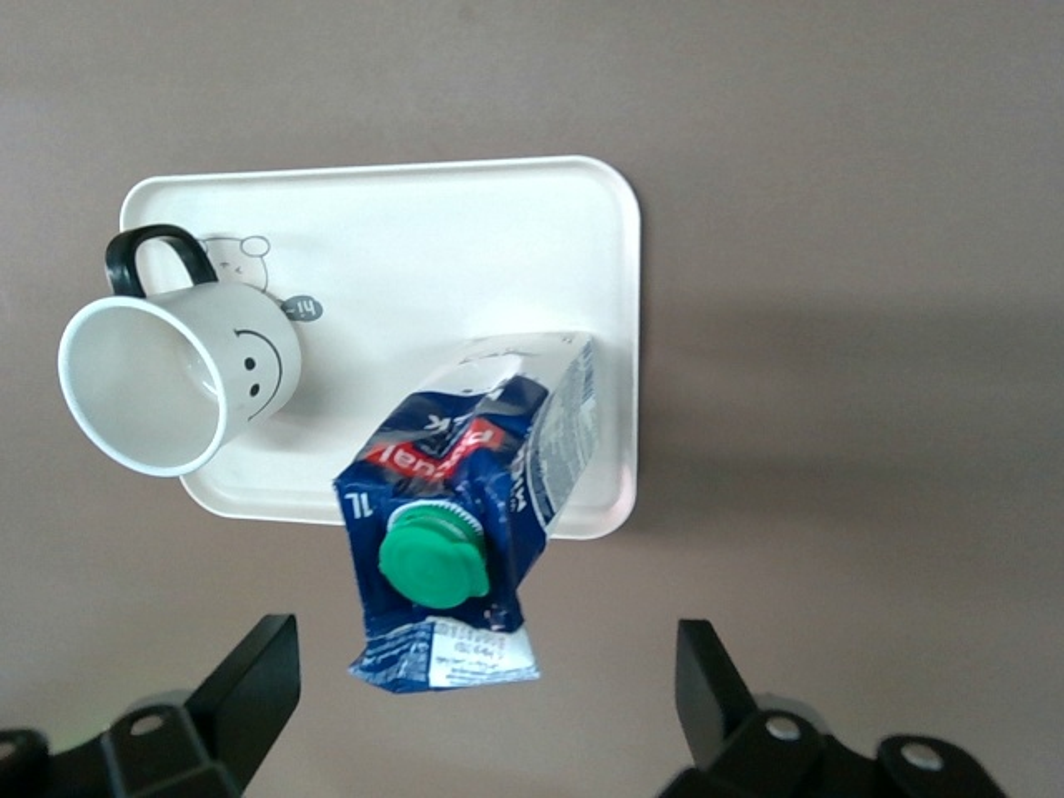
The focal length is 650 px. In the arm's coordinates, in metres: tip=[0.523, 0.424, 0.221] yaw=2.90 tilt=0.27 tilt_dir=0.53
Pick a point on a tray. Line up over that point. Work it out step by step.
Tray: pixel (393, 265)
Going straight down, the gripper lands at: (523, 558)
Gap right in the picture: about -0.112 m
Gap up in the picture: about 0.072 m
Picture right, in the arm's axes = (cos(yaw), sin(yaw)) = (cos(2.90), sin(2.90)) = (-0.971, 0.239)
Picture up, in the arm's axes = (-sin(yaw), cos(yaw)) = (-0.239, -0.971)
Move = gap right * picture right + gap up * picture up = -0.112 * (-0.971, 0.239) + 0.072 * (-0.239, -0.971) = (0.092, -0.097) m
Goal = tip + move = (0.523, 0.424) + (0.092, -0.097) = (0.615, 0.327) m
Length of the move = sqrt(0.092^2 + (-0.097)^2) = 0.134 m
Lined up already (within 0.02 m)? 0.134 >= 0.02, so no
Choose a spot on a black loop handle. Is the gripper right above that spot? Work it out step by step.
Black loop handle: pixel (120, 256)
Going straight down, the gripper lands at: (523, 558)
Gap right in the picture: about -0.225 m
Gap up in the picture: about 0.084 m
Picture right, in the arm's axes = (cos(yaw), sin(yaw)) = (cos(2.90), sin(2.90)) = (-0.971, 0.239)
Picture up, in the arm's axes = (-sin(yaw), cos(yaw)) = (-0.239, -0.971)
Move = gap right * picture right + gap up * picture up = -0.225 * (-0.971, 0.239) + 0.084 * (-0.239, -0.971) = (0.198, -0.135) m
Goal = tip + move = (0.523, 0.424) + (0.198, -0.135) = (0.721, 0.289) m
Length of the move = sqrt(0.198^2 + (-0.135)^2) = 0.240 m
Lined up (within 0.02 m)? 0.240 >= 0.02, so no
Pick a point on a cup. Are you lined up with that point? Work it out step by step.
Cup: pixel (172, 373)
Going straight down, the gripper lands at: (523, 558)
Gap right in the picture: about -0.244 m
Gap up in the picture: about 0.012 m
Picture right, in the arm's axes = (cos(yaw), sin(yaw)) = (cos(2.90), sin(2.90)) = (-0.971, 0.239)
Picture up, in the arm's axes = (-sin(yaw), cos(yaw)) = (-0.239, -0.971)
Move = gap right * picture right + gap up * picture up = -0.244 * (-0.971, 0.239) + 0.012 * (-0.239, -0.971) = (0.234, -0.070) m
Goal = tip + move = (0.523, 0.424) + (0.234, -0.070) = (0.757, 0.354) m
Length of the move = sqrt(0.234^2 + (-0.070)^2) = 0.244 m
Lined up (within 0.02 m)? 0.244 >= 0.02, so no
